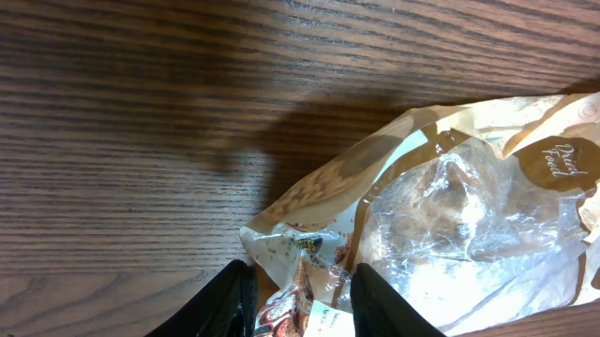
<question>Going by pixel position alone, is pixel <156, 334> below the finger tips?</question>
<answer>Yes</answer>
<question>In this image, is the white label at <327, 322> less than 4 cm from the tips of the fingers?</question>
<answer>Yes</answer>
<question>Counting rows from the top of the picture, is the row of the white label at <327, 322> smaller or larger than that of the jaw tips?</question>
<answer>Larger</answer>
